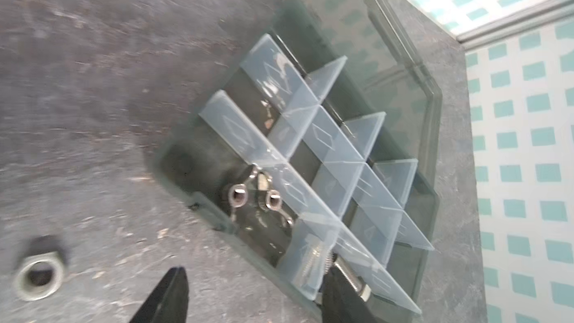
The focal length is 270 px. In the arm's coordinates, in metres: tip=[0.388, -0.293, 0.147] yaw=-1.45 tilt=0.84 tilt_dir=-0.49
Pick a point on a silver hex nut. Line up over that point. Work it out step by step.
Silver hex nut: pixel (38, 274)
Going straight down, the gripper lands at: (151, 232)
Error right in the picture ≈ -0.066 m
Error up in the picture ≈ -0.016 m
Picture right, in the arm's axes = (cos(yaw), sin(yaw)) = (cos(-1.45), sin(-1.45)) = (0.121, -0.993)
Picture up, in the arm's axes = (-sin(yaw), cos(yaw)) = (0.993, 0.121)
Move = error right × picture right + error up × picture up = -0.066 × (0.121, -0.993) + (-0.016) × (0.993, 0.121) = (-0.024, 0.064) m
Target = tip + move = (0.388, -0.293) + (-0.024, 0.064) = (0.364, -0.229) m
Distance to move = √((-0.024)² + 0.064²) = 0.068 m
Lined up before the move (within 0.02 m)? 0.068 ≥ 0.02, so no
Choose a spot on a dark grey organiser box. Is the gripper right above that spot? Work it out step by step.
Dark grey organiser box: pixel (419, 128)
Going straight down, the gripper lands at: (151, 232)
Error right in the picture ≈ 0.398 m
Error up in the picture ≈ 0.111 m
Picture right, in the arm's axes = (cos(yaw), sin(yaw)) = (cos(-1.45), sin(-1.45)) = (0.121, -0.993)
Picture up, in the arm's axes = (-sin(yaw), cos(yaw)) = (0.993, 0.121)
Move = error right × picture right + error up × picture up = 0.398 × (0.121, -0.993) + 0.111 × (0.993, 0.121) = (0.158, -0.382) m
Target = tip + move = (0.388, -0.293) + (0.158, -0.382) = (0.546, -0.675) m
Distance to move = √(0.158² + (-0.382)²) = 0.413 m
Lined up (within 0.02 m)? 0.413 ≥ 0.02, so no
